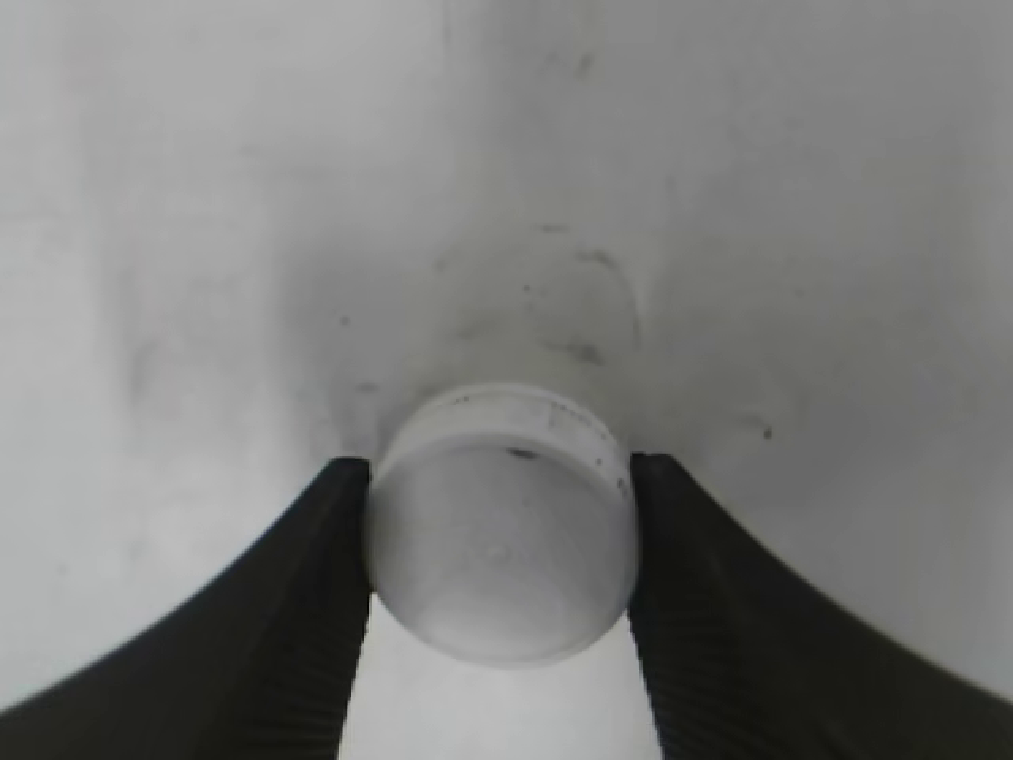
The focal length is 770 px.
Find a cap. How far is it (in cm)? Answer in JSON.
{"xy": [502, 547], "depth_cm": 10.3}
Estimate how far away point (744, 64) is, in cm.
9.9
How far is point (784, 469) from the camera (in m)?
0.116
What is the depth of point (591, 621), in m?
0.105
